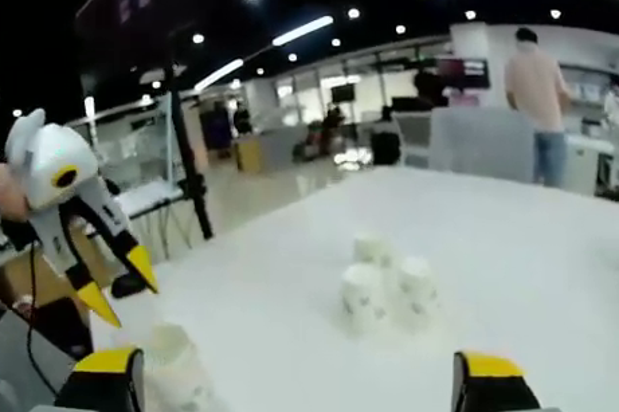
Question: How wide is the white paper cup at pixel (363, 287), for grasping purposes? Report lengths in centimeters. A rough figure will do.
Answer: 5 cm

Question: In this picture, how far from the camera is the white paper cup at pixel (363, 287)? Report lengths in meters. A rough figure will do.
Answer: 0.32 m

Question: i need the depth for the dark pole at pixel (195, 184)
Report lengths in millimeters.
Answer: 819 mm

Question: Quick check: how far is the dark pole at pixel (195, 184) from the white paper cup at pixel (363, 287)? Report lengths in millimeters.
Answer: 660 mm

